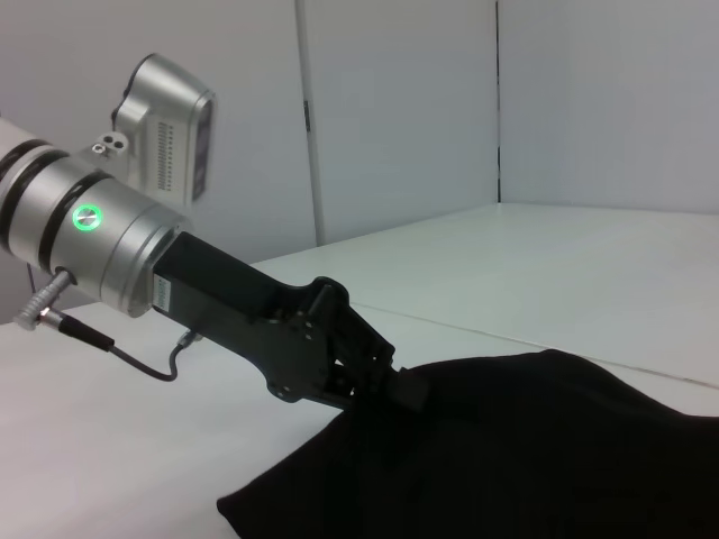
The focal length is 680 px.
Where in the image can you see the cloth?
(529, 449)

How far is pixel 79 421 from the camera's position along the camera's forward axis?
470 millimetres

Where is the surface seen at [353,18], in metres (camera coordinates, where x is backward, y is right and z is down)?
(-0.994, -0.018, -0.367)

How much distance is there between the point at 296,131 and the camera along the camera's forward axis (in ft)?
3.193

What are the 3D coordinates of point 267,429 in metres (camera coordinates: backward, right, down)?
(-0.434, -0.062, 0.101)

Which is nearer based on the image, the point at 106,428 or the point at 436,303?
the point at 106,428

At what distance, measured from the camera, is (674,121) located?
0.986 m

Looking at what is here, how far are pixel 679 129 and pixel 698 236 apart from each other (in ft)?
0.636

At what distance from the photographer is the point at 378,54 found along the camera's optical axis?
103.0cm

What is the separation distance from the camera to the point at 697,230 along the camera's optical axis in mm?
911

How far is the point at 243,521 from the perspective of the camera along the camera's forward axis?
0.335 m

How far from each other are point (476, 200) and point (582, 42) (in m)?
0.304

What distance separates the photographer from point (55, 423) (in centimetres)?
46.9

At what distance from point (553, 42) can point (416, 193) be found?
32.1 cm

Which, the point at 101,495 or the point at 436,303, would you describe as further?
the point at 436,303

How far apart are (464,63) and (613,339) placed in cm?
71.1

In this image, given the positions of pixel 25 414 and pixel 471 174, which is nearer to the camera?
pixel 25 414

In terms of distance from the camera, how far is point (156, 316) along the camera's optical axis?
2.330 ft

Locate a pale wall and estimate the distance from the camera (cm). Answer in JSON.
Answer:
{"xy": [393, 101], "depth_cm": 106.2}
